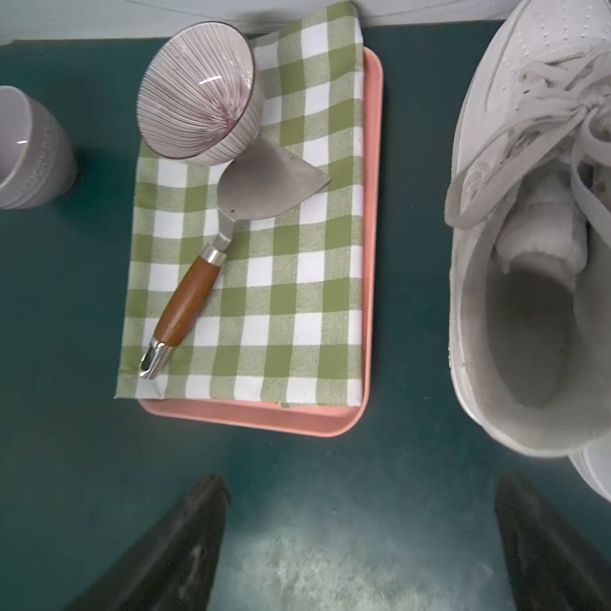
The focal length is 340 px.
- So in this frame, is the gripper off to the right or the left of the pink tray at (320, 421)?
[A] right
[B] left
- [A] right
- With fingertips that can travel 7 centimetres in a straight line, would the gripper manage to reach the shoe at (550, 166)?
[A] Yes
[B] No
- [B] No
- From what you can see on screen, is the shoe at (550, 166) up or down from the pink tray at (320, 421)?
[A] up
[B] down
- [A] up
